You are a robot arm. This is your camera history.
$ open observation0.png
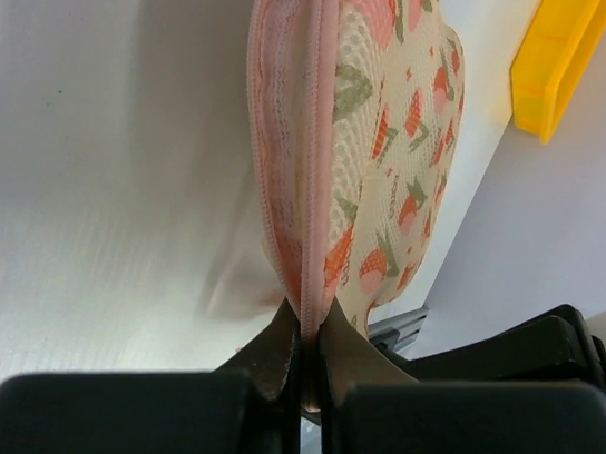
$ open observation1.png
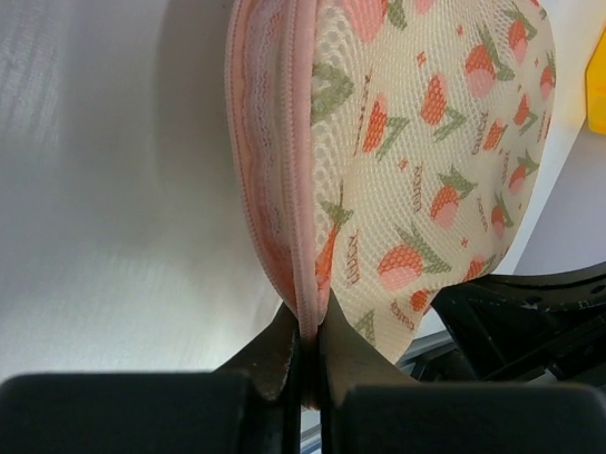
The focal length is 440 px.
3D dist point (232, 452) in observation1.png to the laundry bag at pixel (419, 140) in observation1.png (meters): 0.17
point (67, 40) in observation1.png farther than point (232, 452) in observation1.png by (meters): 0.07
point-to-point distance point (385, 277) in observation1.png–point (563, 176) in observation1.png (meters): 0.70
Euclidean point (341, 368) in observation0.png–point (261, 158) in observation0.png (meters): 0.06
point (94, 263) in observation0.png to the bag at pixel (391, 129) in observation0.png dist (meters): 0.12
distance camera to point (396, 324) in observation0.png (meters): 0.60
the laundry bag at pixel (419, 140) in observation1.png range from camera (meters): 0.19
